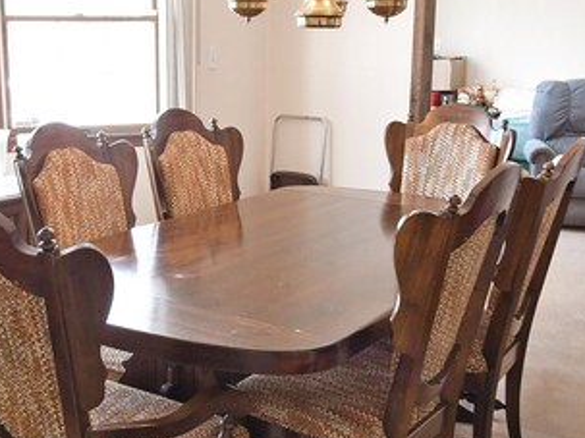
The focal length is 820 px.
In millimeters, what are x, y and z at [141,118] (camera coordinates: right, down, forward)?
(-870, -578, 4687)

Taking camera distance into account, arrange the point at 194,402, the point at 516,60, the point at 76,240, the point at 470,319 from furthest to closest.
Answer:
the point at 516,60 → the point at 76,240 → the point at 470,319 → the point at 194,402

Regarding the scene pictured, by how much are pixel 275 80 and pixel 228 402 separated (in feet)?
11.7

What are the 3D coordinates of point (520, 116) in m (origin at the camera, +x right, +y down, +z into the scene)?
(2.07, -0.93, 7.67)

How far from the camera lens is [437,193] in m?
3.58

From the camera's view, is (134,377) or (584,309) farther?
(584,309)

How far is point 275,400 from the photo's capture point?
2084 millimetres

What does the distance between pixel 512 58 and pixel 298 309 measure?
6.67m

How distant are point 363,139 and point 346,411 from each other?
123 inches

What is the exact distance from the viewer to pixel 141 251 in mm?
2416

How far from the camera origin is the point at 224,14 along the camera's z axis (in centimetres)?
480

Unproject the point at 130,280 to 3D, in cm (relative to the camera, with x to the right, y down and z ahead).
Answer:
(-43, 16, 213)

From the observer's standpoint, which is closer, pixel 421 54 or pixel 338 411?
pixel 338 411

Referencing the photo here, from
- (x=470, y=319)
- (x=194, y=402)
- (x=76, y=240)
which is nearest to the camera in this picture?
(x=194, y=402)

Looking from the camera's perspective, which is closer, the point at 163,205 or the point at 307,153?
the point at 163,205

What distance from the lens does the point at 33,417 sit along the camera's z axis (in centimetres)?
160

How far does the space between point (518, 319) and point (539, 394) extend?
2.54 feet

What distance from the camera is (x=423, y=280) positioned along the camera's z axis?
176 centimetres

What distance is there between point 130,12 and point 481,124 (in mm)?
2123

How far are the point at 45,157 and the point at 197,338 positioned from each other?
1.15m

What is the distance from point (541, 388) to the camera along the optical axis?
3.44 meters

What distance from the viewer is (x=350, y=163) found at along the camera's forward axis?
16.6 feet

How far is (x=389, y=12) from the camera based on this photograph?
2.49 meters
